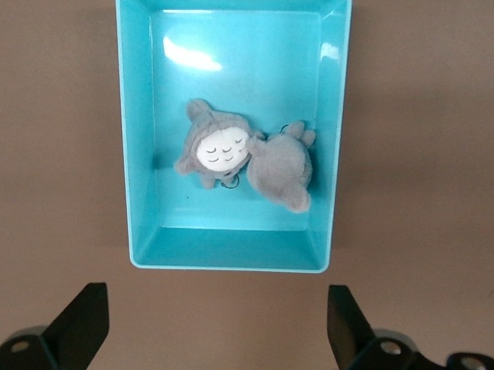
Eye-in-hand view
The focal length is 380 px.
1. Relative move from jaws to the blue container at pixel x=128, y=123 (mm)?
Left: 118 mm / up: 86 mm / forward: 269 mm
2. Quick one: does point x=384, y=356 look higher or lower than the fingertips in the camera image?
Lower
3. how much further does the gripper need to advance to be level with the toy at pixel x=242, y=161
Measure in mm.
313 mm
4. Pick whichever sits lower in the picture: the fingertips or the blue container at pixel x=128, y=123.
The fingertips
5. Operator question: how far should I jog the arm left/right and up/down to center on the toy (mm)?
Right: 11 mm / up: 40 mm
